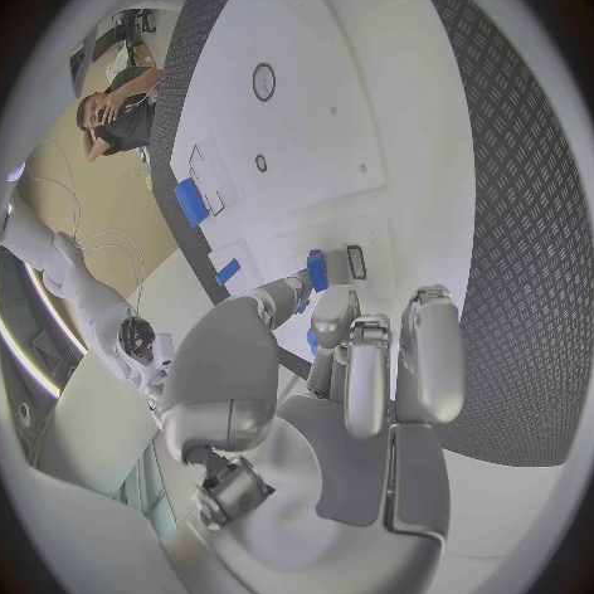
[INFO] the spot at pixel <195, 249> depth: 431 mm
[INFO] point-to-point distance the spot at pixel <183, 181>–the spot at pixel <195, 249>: 254 mm
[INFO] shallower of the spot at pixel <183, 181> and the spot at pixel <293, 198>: the spot at pixel <293, 198>
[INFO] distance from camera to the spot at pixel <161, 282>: 1171 mm
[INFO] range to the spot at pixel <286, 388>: 1102 mm
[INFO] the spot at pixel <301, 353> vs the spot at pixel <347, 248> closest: the spot at pixel <347, 248>
